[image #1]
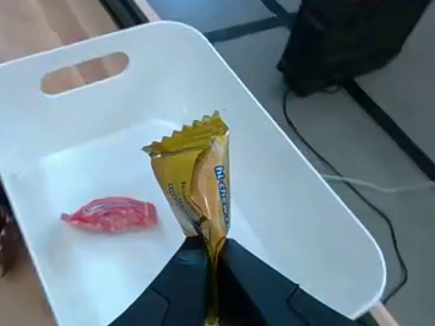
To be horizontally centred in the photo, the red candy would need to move right.
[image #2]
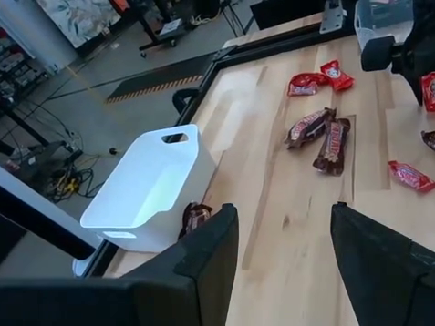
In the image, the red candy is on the right.
